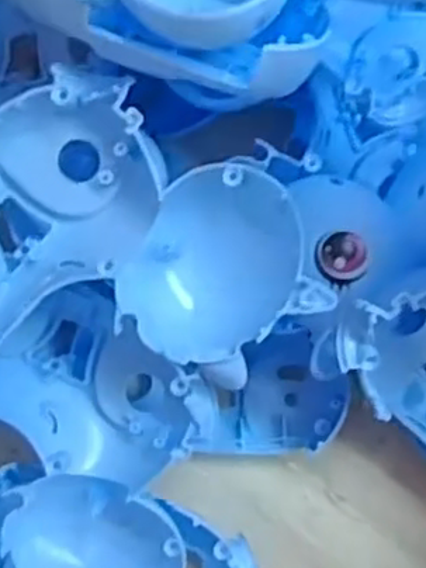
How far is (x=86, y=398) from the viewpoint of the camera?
0.374 metres

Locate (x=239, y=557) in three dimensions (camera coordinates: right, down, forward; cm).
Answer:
(1.1, 11.5, 37.4)

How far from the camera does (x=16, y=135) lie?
0.345 meters

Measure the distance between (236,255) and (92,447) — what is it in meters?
0.099

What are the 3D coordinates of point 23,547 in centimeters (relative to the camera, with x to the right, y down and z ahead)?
(-7.9, 11.0, 37.4)

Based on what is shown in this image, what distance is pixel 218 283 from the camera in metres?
0.342

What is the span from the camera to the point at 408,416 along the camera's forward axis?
14.25 inches

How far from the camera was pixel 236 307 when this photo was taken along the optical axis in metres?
0.342

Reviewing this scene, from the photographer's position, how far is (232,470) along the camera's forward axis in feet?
1.330

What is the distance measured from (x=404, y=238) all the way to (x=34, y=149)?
0.145 meters

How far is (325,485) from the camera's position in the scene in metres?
0.410

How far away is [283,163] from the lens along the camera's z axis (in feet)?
1.204

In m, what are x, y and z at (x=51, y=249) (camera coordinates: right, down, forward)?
(-0.062, -0.013, 0.349)

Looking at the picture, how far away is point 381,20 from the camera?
363 mm

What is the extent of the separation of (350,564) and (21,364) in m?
0.174

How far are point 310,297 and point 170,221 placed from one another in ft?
0.202
